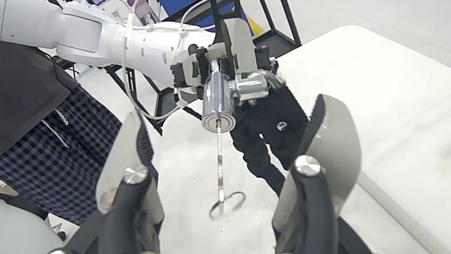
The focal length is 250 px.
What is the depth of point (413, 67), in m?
0.446
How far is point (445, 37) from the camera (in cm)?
126.4
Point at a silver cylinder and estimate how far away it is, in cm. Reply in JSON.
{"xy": [218, 100], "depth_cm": 13.4}
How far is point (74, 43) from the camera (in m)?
0.482
